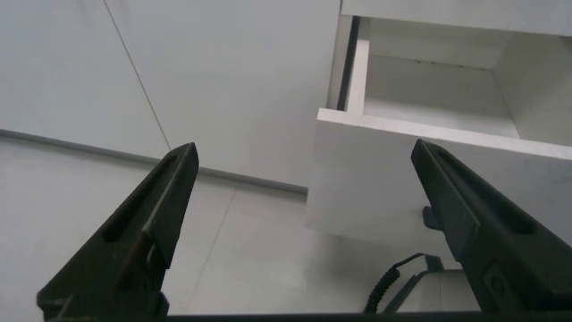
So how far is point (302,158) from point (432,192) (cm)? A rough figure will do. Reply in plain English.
The Euclidean distance from point (302,158) to point (432,192) measures 56 centimetres.
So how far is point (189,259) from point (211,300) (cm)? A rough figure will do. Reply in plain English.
The Euclidean distance from point (189,259) to point (211,300) measures 12 centimetres.
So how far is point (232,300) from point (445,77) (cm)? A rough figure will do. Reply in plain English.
The Euclidean distance from point (232,300) to point (445,77) measures 69 centimetres.
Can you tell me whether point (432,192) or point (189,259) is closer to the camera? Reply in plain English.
Looking at point (432,192) and point (189,259), the camera sits closer to point (432,192).
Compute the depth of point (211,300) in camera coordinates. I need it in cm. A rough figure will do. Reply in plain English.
The distance between the lens and point (211,300) is 72 centimetres.
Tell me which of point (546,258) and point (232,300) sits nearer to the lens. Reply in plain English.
Out of point (546,258) and point (232,300), closest to the camera is point (546,258).
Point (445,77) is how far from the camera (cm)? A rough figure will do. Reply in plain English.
Measured from the camera, point (445,77) is 57 centimetres away.
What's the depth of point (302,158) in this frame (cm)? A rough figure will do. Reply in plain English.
The camera's distance to point (302,158) comes out to 67 centimetres.
